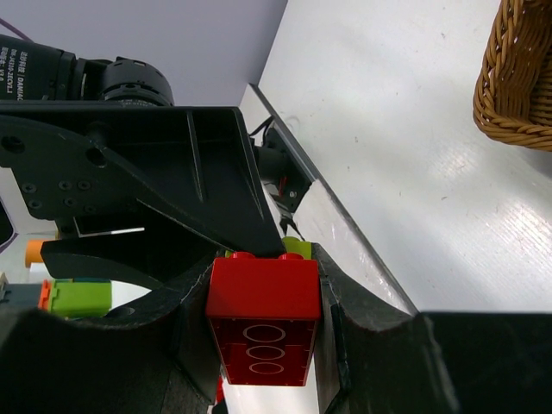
Find a red brick. Give the pixel, then the depth in inches.
263,323, 4.0 inches

What's the as-the-crow-flies distance from the spot at 2,222 to the spot at 266,67 in inches?
26.9

Camera-to-spot at 459,64 range in inches?
13.6

